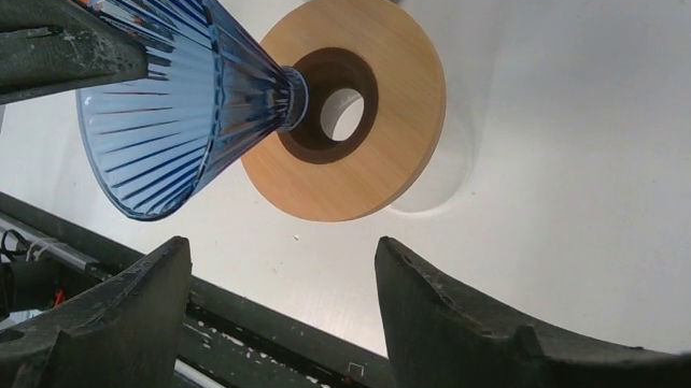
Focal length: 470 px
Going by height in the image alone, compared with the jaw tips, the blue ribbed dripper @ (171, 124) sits higher.
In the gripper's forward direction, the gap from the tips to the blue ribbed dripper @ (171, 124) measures 7 centimetres.
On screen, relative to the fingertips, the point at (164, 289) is lower.
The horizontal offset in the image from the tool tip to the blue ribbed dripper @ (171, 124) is 5 centimetres left.
